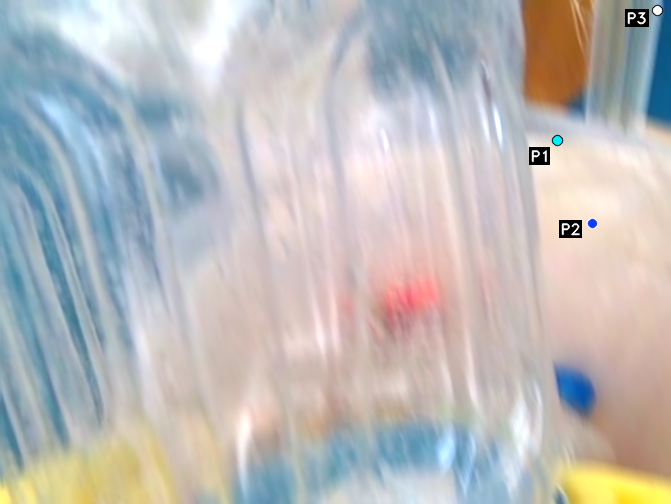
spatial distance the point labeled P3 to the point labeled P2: 33.9cm
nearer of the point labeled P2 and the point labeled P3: The point labeled P2
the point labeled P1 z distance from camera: 29.2cm
